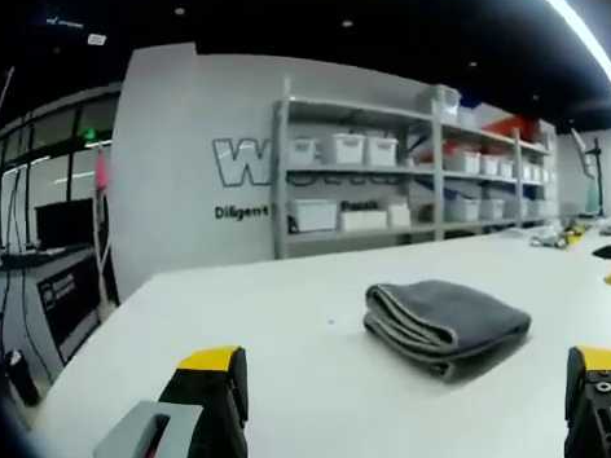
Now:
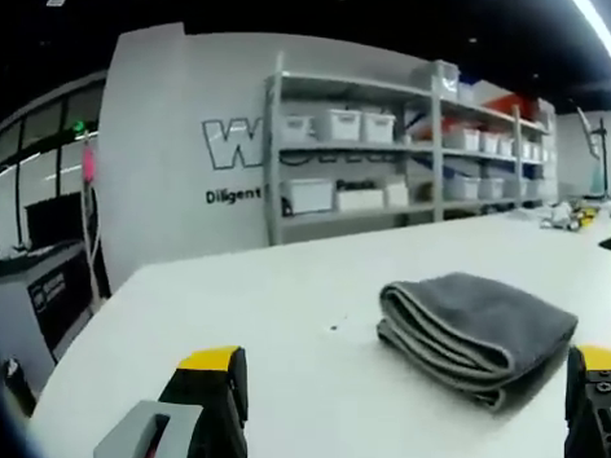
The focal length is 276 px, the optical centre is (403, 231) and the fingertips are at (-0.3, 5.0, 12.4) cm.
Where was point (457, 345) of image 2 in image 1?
[420, 328]
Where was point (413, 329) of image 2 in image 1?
[389, 319]
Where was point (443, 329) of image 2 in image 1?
[411, 317]
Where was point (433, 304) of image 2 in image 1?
[405, 300]
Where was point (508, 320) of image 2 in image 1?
[462, 311]
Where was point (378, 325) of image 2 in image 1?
[364, 318]
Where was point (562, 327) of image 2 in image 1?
[513, 321]
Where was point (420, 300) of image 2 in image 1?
[396, 297]
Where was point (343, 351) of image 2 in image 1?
[336, 341]
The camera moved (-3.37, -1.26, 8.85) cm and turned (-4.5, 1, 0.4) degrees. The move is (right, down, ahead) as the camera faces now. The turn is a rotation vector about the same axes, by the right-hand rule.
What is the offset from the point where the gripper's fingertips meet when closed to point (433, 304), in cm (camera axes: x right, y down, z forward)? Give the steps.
Match in image 1: (405, 300)
Lens distortion: small
With the camera's turn undone = (405, 300) rotated by (4.5, -1, -0.4) degrees = (401, 277)
Shift in x = 401 − 433 = -32 px
Pixels from centre = 401 − 403 = -2 px
Depth = (focal length × move right − pixels from centre × move ahead) / shift = (276 × (-3.37) − (-2) × 8.85) / (-32) = (-930.12 − (-17.7)) / (-32) = -912.42 / (-32) = 28.5 cm
Right of the camera ≈ 3.2 cm
Down from the camera ≈ 7.8 cm
From the fingertips = (right, down, depth) − fingertips = (3.2, 7.8, 28.5) − (-0.3, 5.0, 12.4) = (3.5, 2.8, 16.1) cm
Between the fingers? no
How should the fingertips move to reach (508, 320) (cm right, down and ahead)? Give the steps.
Match in image 1: (462, 311)
Lens distortion: too large to triangulate
Estimated depth ≈ 24.6 cm
Right of the camera ≈ 10.3 cm
Down from the camera ≈ 8.7 cm
From the fingertips = (right, down, depth) − fingertips = (10.3, 8.7, 24.6) − (-0.3, 5.0, 12.4) = (10.6, 3.7, 12.2) cm
Between the fingers? no
